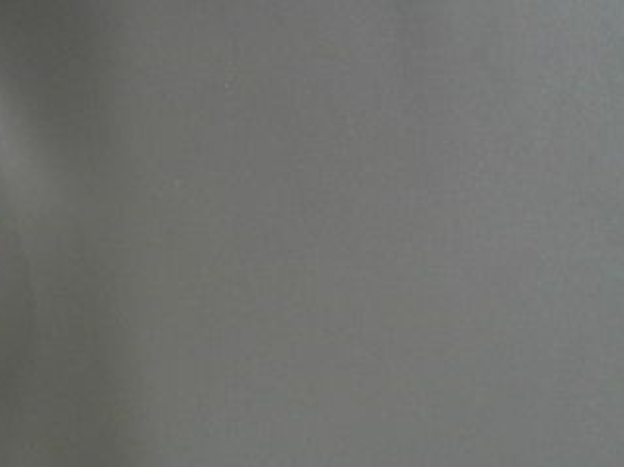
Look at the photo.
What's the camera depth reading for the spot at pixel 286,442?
~34.6 centimetres

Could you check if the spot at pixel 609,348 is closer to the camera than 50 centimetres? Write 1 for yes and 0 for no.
1

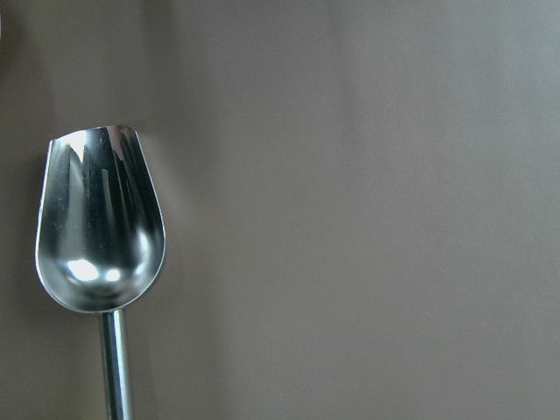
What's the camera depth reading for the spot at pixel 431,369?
~34.8 centimetres

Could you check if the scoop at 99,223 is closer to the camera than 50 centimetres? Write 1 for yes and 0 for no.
1

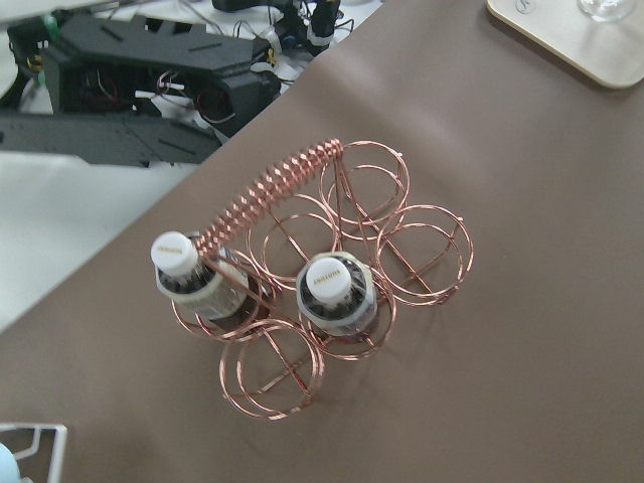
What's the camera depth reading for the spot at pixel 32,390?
~55.3 centimetres

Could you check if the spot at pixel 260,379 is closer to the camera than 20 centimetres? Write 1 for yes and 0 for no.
0

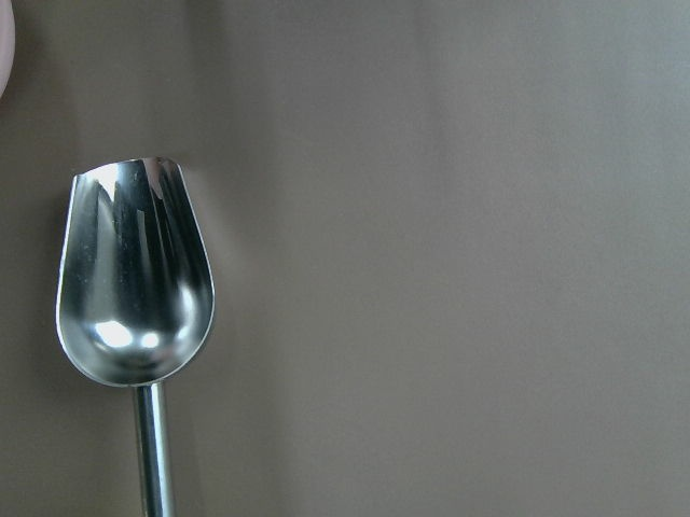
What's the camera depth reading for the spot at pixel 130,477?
~34.5 centimetres

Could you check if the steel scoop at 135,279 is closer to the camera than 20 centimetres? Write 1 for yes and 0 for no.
0

